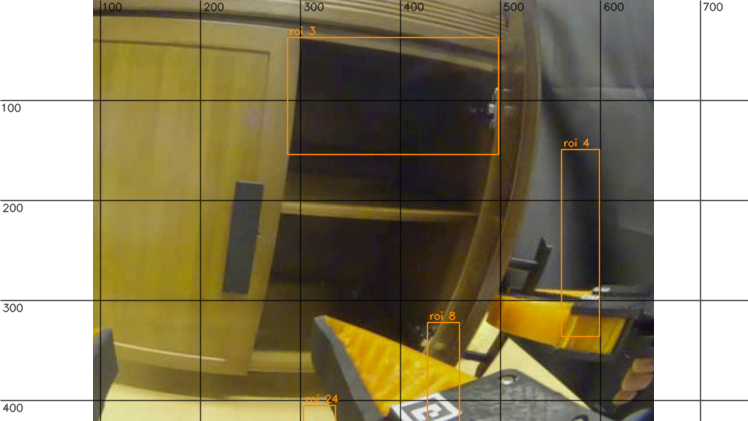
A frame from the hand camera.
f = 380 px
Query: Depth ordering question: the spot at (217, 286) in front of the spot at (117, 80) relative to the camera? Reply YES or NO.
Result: NO
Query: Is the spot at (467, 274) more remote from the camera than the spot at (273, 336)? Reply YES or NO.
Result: NO
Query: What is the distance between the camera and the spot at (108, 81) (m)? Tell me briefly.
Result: 0.33 metres, roughly.
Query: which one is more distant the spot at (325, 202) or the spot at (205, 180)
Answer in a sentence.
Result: It would be the spot at (325, 202).
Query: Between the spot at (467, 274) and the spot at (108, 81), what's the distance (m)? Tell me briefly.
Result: Approximately 0.54 metres.
